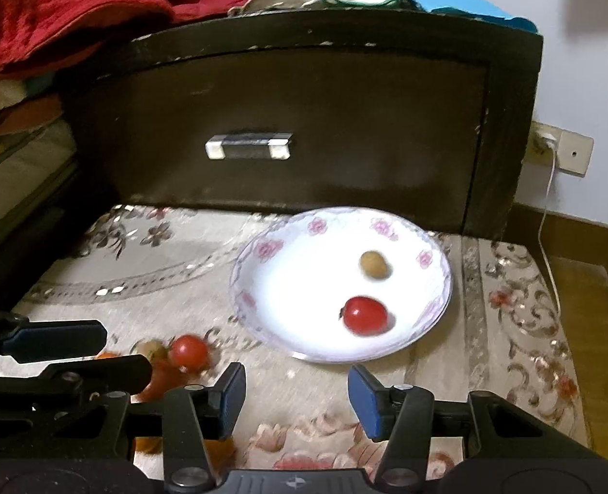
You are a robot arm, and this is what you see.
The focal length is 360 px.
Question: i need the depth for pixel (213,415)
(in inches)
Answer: 3.3

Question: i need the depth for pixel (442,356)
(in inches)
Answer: 9.8

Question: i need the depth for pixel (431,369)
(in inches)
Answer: 9.5

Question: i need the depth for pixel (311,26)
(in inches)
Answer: 10.6

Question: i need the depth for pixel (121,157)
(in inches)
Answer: 16.4

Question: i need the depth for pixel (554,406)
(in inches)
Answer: 7.7

